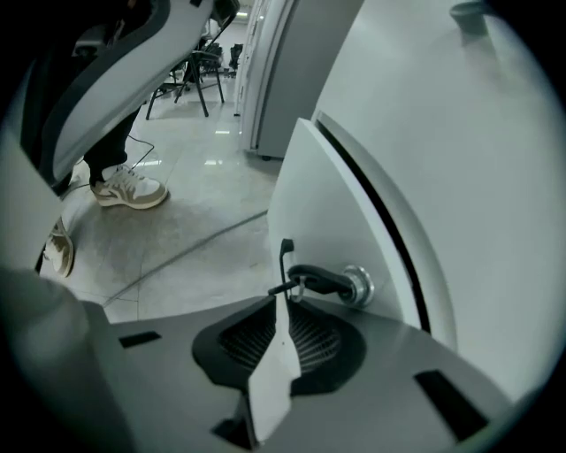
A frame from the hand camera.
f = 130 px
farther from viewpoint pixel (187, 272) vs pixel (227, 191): pixel (227, 191)
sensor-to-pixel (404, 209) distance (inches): 1.8
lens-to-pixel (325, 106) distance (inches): 3.5
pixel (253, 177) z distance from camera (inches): 16.7
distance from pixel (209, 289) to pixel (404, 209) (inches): 11.9
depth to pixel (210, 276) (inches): 9.6
